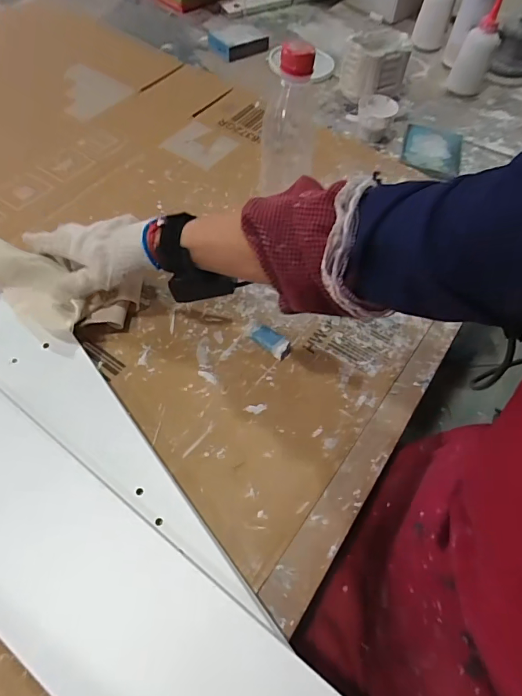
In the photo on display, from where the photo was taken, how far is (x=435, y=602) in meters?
0.32

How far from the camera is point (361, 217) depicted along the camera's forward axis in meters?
0.31

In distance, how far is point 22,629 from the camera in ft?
0.98

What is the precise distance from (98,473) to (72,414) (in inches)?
2.72

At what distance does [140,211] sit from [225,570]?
0.48 metres

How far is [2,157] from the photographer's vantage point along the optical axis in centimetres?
89.1

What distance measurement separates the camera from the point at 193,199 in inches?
24.46

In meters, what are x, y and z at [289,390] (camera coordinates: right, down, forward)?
(0.031, 0.048, 0.462)

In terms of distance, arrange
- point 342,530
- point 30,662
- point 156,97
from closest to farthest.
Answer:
point 30,662, point 342,530, point 156,97

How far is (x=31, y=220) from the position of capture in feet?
1.93

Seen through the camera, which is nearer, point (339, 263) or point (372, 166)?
point (339, 263)

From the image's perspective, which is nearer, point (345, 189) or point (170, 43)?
point (345, 189)

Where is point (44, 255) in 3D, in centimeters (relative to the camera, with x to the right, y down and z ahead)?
(-23.5, -9.8, 48.1)

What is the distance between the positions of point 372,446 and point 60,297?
0.36m

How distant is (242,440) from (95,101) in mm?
681

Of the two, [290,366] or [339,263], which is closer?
[339,263]

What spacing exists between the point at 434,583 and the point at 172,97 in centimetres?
82.5

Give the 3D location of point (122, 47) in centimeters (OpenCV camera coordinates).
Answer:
(-25.6, -55.0, 84.0)

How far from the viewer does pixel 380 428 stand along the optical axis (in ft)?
1.47

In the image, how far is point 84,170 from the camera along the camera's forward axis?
24.91 inches

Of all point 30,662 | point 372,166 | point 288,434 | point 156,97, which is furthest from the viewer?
point 156,97

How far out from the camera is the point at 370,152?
72.0cm

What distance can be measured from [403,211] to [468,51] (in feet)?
2.41
